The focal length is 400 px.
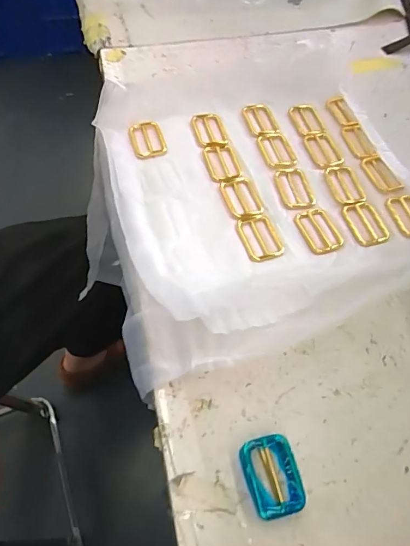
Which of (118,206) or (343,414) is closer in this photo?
(343,414)

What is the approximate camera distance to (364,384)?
28.6cm

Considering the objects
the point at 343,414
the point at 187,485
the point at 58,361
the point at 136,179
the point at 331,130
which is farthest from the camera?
the point at 58,361

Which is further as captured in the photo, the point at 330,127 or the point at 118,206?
the point at 330,127

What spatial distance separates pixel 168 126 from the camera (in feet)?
1.33

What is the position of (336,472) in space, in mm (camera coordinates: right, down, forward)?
(84, 127, 256)

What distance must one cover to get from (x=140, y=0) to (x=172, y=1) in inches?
1.70

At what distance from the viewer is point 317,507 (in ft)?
0.81

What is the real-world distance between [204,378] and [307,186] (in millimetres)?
204

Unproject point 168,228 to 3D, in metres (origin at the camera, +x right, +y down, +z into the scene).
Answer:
(-0.031, -0.038, 0.339)

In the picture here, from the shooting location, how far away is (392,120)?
436mm

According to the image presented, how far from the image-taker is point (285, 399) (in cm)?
27.9

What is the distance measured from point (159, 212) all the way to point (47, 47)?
5.728 feet

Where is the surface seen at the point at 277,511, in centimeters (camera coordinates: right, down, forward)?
(4.3, 14.1, 23.6)

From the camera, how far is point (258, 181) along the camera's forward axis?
376 mm

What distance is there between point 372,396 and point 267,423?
0.08 metres

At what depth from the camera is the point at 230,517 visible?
9.47 inches

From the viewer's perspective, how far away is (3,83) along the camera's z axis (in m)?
1.86

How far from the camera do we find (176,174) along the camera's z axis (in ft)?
1.23

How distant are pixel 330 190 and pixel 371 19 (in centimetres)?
32.0

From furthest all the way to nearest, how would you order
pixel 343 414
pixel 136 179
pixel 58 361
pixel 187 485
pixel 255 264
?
pixel 58 361 → pixel 136 179 → pixel 255 264 → pixel 343 414 → pixel 187 485

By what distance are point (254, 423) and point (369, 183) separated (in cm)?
24.9
